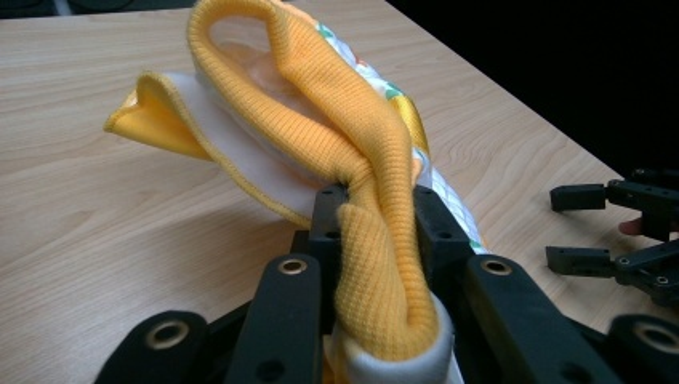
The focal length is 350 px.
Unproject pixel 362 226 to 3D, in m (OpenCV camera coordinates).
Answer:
(0.005, 0.008, 0.083)

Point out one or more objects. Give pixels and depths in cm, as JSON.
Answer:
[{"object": "garment", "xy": [321, 120], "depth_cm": 11.9}]

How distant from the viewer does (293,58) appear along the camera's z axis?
11.2 centimetres

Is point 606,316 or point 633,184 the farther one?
point 633,184

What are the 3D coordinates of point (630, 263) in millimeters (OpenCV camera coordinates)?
(193, 47, 229)

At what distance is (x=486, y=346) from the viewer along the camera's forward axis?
0.065 meters

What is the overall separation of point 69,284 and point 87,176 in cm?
7.6

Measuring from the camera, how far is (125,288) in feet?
0.626

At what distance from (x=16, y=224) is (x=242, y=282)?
5.23 inches

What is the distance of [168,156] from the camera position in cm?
25.4

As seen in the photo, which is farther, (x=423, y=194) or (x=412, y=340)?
(x=423, y=194)

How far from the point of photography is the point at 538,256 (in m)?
0.278

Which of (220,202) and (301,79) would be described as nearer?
(301,79)

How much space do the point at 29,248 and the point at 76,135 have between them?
0.301 ft

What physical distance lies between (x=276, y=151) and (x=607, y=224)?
1.134ft

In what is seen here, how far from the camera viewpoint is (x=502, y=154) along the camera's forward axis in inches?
13.94

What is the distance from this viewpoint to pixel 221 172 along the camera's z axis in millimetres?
256

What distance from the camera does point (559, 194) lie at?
305 millimetres
